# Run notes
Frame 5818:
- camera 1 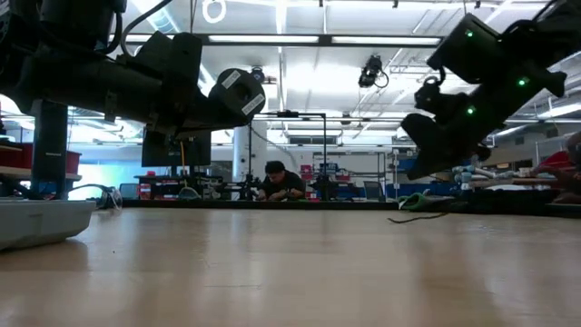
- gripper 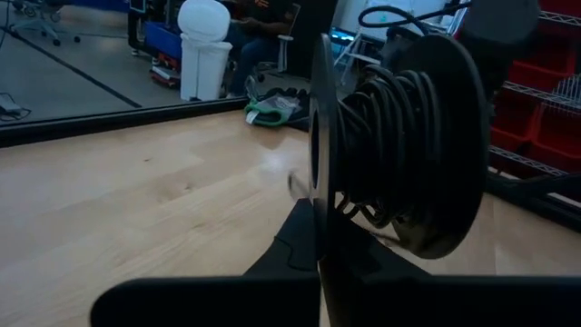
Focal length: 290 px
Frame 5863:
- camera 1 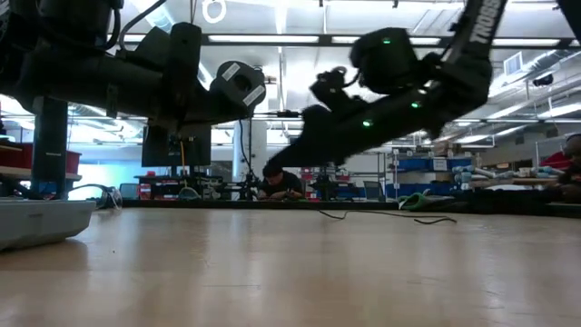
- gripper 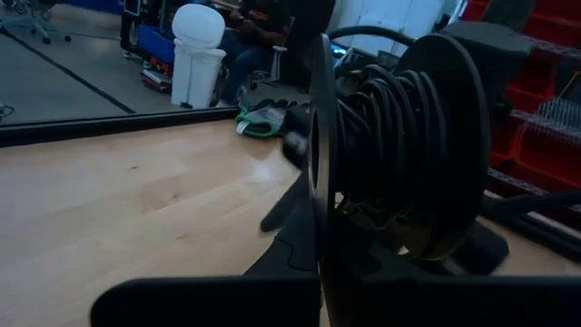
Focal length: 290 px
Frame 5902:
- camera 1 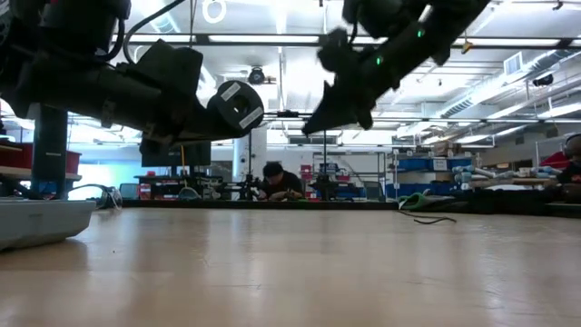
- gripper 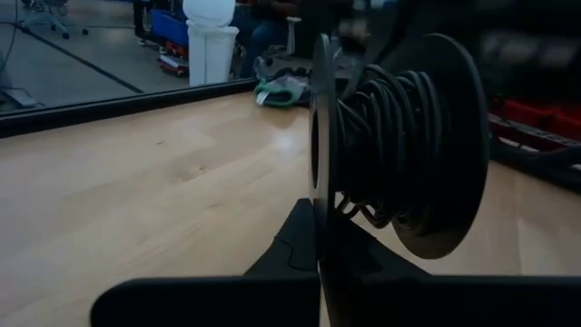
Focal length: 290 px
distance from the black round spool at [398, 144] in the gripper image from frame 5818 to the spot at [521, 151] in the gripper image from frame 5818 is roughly six feet
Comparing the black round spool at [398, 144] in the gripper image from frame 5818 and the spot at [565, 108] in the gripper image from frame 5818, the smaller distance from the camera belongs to the black round spool at [398, 144] in the gripper image from frame 5818.
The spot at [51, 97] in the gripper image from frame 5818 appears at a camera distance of seven feet.
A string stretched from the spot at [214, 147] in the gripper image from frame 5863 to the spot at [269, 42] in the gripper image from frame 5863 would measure nine feet.
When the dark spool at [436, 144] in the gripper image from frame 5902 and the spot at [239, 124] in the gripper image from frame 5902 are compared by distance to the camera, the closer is the dark spool at [436, 144] in the gripper image from frame 5902.
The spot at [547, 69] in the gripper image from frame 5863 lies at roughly five feet from the camera.
